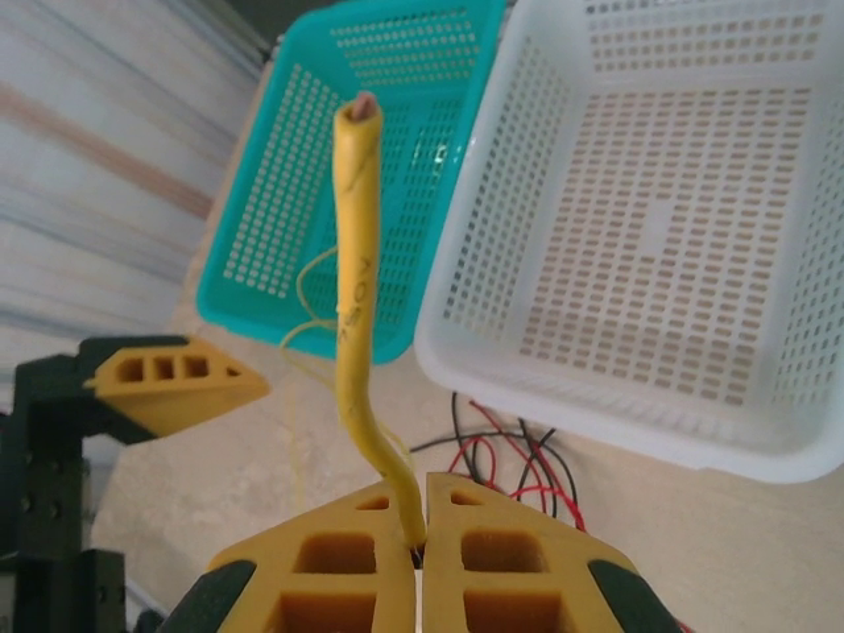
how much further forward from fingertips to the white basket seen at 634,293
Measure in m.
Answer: Looks like 0.314 m.
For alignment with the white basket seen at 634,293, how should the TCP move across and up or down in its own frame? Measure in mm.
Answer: Move 170 mm to the right and 101 mm down.
